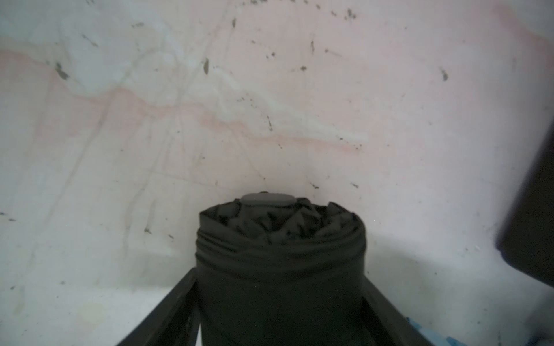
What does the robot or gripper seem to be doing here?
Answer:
It seems to be gripping or handling a dark item above a pale surface.
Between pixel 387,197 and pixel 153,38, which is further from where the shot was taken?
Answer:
pixel 387,197
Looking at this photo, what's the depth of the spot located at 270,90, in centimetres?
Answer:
about 8.8 cm
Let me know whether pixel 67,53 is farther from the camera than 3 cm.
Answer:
yes
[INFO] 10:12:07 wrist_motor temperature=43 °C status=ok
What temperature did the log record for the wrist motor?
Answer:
The log recorded a wrist motor temperature of 43 °C.
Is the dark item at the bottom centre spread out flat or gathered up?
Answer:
Gathered up into a bundle
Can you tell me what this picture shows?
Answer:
A bundle of black fabric sits between dark gripper parts at the bottom, in front of a pinkish-white surface with dark specks and scuffs, with another dark object at the right edge.
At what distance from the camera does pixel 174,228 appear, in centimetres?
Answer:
about 8.8 cm
